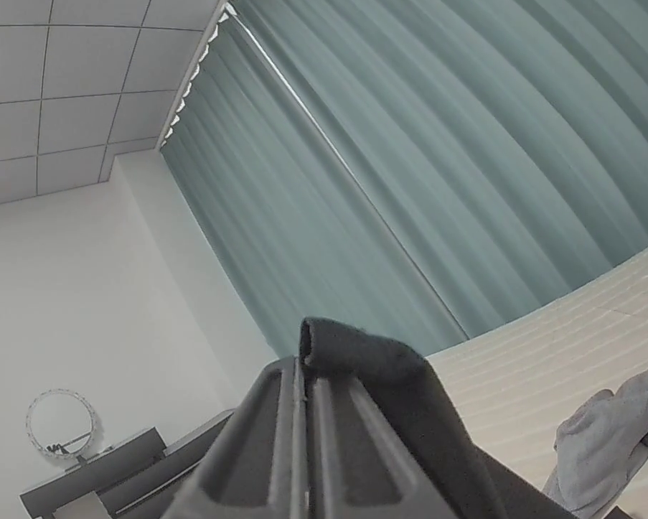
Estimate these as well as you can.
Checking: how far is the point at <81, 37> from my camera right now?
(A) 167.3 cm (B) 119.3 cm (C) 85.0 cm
(A)

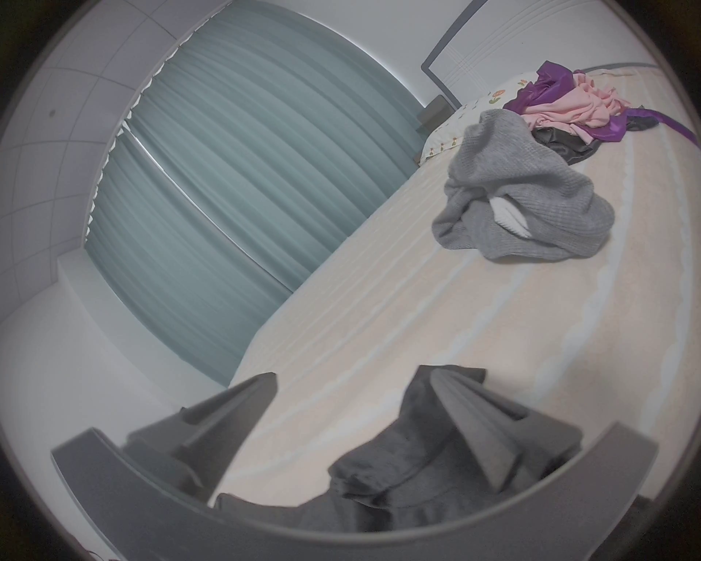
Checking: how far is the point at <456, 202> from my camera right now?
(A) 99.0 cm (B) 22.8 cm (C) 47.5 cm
(B)

